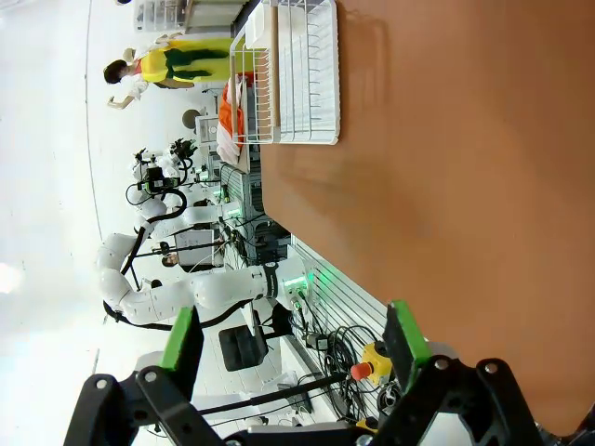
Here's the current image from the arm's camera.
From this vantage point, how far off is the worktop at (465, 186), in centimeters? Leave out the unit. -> 38.3
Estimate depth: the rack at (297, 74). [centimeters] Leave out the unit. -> 79.1
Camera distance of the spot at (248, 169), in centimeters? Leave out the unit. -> 212.3
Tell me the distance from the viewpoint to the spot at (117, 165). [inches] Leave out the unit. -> 165.9
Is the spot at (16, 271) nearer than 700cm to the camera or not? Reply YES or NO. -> YES.
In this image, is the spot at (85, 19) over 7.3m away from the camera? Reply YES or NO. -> NO.
